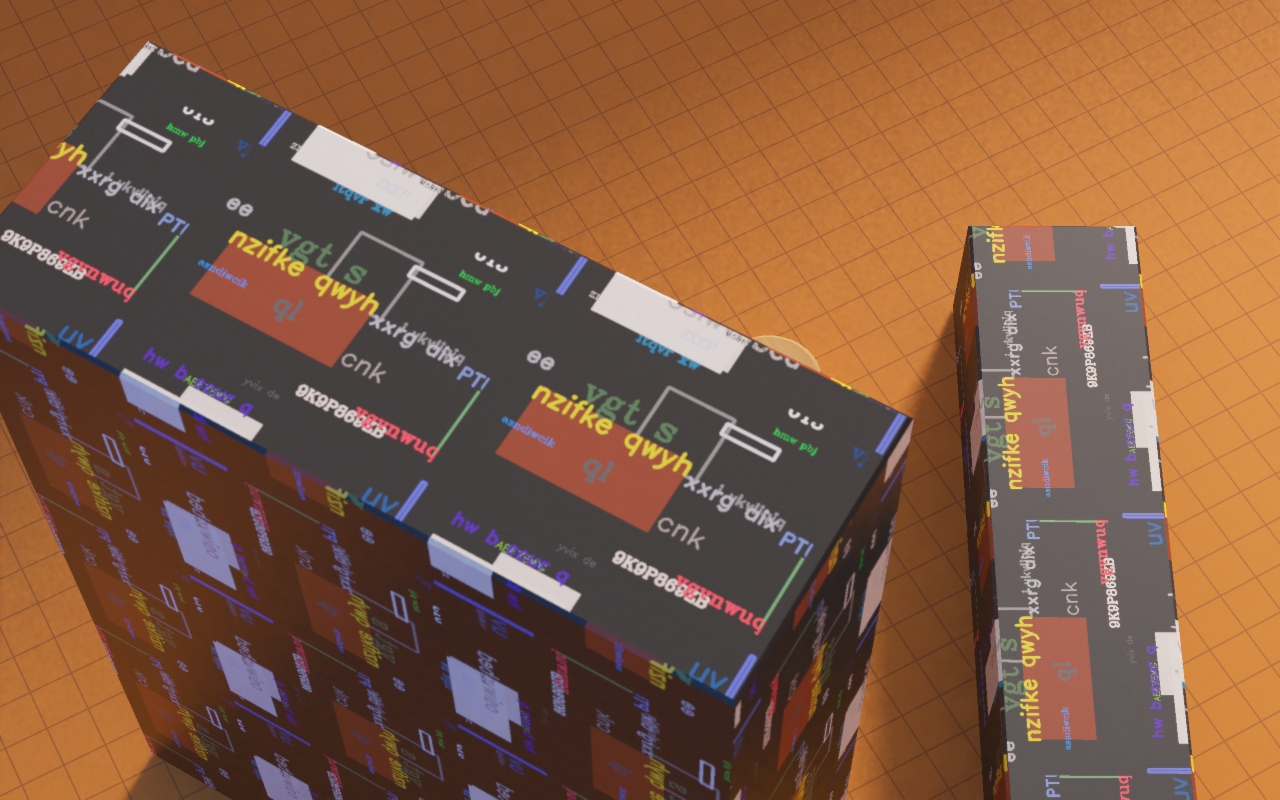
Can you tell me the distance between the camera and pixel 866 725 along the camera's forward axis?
61.3 cm

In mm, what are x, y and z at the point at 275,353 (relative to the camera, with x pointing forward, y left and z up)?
(422, 60, 8)

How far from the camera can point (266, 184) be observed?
17.26 inches

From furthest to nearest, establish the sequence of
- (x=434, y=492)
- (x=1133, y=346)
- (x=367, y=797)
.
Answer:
(x=1133, y=346), (x=367, y=797), (x=434, y=492)

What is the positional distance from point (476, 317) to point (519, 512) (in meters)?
0.037

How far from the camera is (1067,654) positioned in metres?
0.580

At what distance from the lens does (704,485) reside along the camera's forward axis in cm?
40.9

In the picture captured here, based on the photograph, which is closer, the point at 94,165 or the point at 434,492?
the point at 434,492

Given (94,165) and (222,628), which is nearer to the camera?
(94,165)

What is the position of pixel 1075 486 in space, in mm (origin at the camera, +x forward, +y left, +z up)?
(601, -102, -20)

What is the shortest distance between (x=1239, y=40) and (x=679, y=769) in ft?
1.211

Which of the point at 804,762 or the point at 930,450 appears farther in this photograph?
the point at 930,450

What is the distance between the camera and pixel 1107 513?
1.960 ft

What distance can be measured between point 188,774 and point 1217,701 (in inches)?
9.69

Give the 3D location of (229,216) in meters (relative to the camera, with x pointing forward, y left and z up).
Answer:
(0.435, 0.070, 0.031)

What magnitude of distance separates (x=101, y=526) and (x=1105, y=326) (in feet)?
0.844

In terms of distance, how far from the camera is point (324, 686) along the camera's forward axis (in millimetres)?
494

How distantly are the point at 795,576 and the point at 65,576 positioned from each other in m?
0.287

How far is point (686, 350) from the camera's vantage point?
0.421 meters

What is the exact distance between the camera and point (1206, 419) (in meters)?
0.655

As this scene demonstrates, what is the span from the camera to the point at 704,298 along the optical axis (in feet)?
2.210

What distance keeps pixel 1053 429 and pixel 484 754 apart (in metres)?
0.194

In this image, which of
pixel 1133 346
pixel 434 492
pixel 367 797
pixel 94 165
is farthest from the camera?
pixel 1133 346
